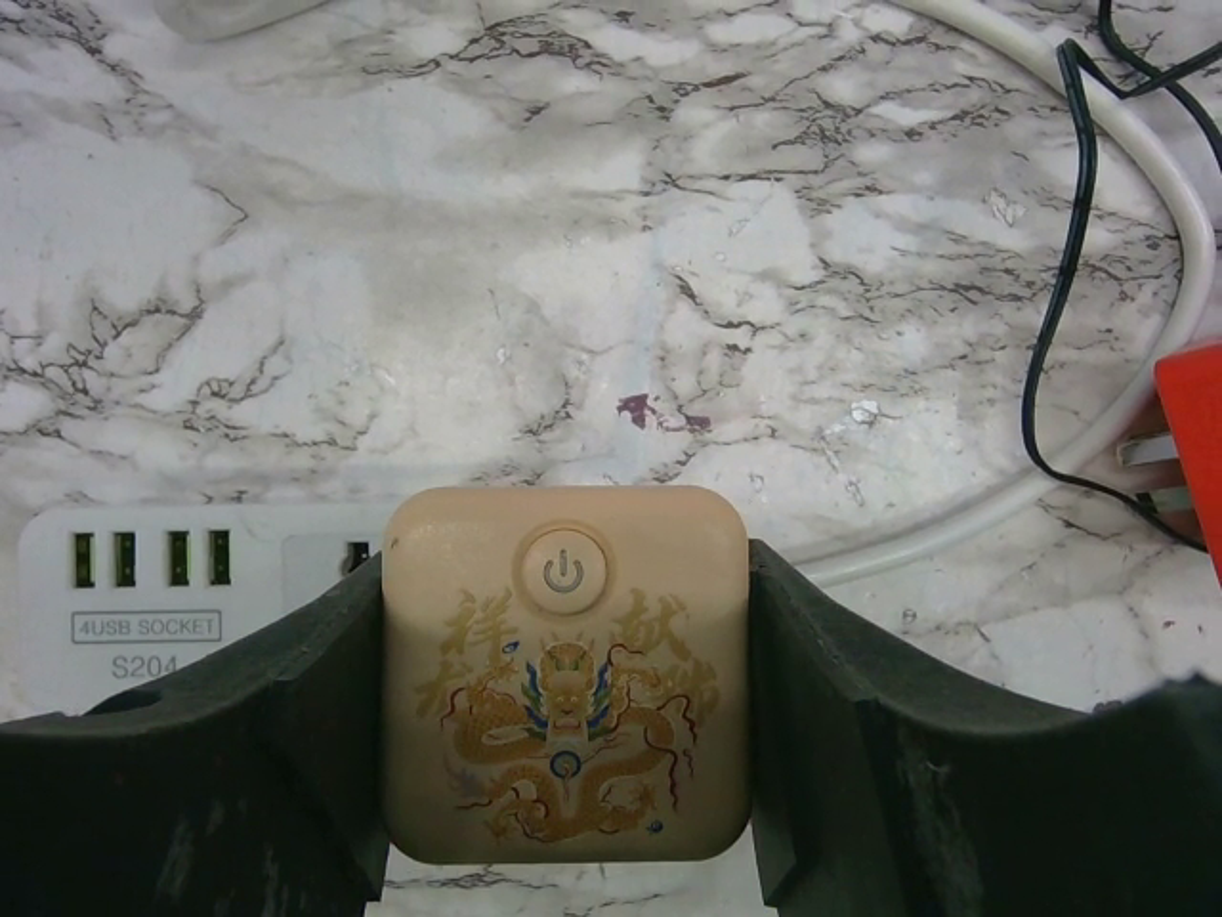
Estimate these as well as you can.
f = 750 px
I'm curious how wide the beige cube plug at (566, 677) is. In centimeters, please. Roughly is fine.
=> approx. 5 cm
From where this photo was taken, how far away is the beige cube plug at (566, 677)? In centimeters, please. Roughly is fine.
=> approx. 11 cm
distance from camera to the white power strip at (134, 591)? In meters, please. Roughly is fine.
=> approx. 0.20 m
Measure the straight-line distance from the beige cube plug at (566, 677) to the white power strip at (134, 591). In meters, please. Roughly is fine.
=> approx. 0.15 m
